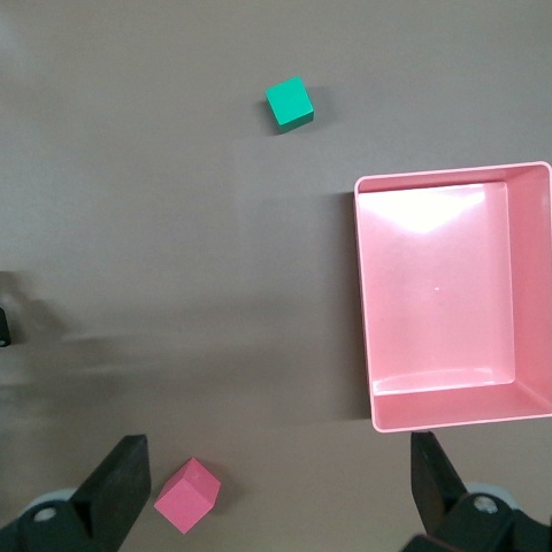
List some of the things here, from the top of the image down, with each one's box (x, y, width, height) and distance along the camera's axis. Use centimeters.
green cube: [266, 76, 48, 57], 57.2 cm
pink cube: [154, 458, 67, 76], 60.8 cm

